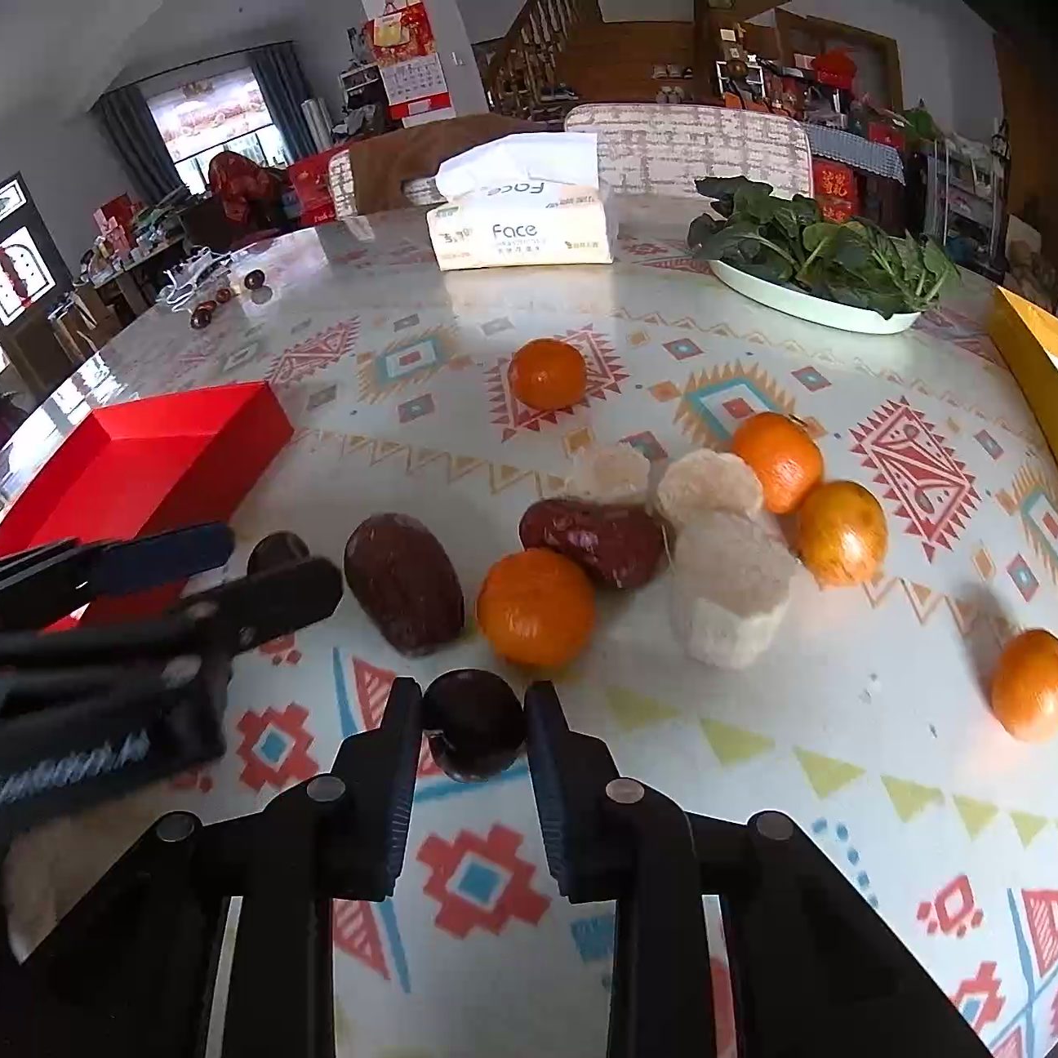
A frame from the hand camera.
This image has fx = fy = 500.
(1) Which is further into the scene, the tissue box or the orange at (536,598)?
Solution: tissue box
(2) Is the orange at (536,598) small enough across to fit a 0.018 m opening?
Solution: nope
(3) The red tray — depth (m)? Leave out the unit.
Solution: 0.282
